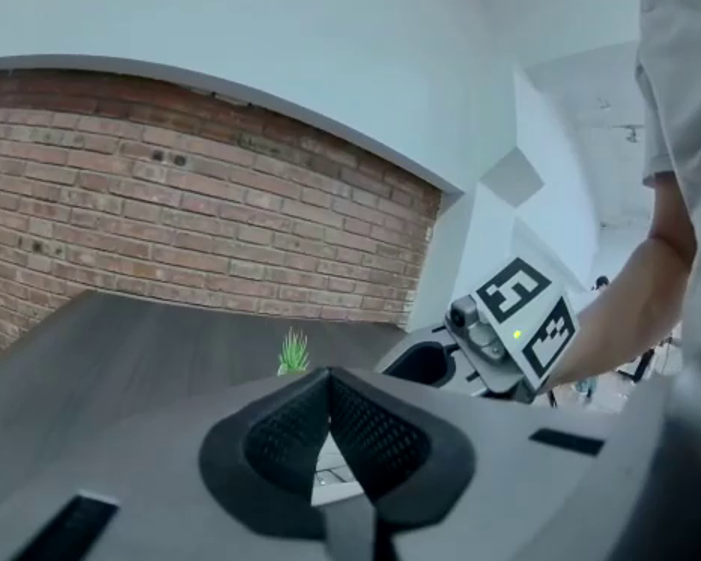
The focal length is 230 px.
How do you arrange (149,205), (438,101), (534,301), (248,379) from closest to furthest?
1. (534,301)
2. (248,379)
3. (149,205)
4. (438,101)

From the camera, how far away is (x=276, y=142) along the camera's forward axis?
2.053ft

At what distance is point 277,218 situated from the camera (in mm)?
702

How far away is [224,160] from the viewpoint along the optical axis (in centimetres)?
56.9

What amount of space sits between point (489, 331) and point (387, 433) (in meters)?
0.151

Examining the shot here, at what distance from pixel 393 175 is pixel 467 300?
0.806 metres

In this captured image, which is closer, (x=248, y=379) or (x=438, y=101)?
(x=248, y=379)

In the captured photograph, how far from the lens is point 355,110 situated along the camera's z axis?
58.7 centimetres

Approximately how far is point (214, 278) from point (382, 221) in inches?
26.31

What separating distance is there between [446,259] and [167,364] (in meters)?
1.037

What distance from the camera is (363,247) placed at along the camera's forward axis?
35.12 inches

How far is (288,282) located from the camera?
2.559 feet

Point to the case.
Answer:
[327, 468]

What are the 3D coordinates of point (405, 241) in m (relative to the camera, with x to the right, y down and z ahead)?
(0.245, -0.170, 0.989)

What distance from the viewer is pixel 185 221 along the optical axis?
1.853 feet

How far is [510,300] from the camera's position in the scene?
0.552 feet

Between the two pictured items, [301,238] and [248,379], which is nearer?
[248,379]

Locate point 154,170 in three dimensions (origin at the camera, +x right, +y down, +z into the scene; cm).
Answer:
(-57.4, -31.4, 47.5)
